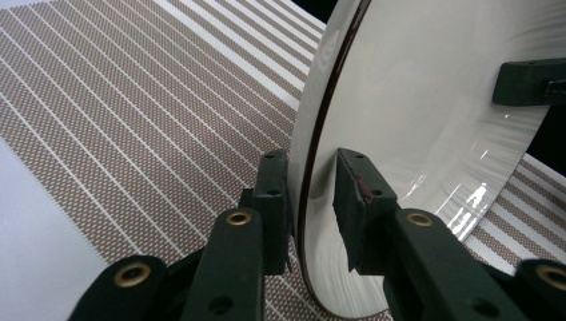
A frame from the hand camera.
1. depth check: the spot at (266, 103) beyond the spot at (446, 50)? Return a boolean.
True
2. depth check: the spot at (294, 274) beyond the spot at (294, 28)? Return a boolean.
False
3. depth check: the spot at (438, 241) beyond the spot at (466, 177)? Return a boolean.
False
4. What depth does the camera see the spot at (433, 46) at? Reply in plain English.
133 millimetres from the camera.
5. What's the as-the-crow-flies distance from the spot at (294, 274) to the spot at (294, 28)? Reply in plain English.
I get 246 millimetres.
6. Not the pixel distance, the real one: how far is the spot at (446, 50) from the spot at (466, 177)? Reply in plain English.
I get 91 millimetres.
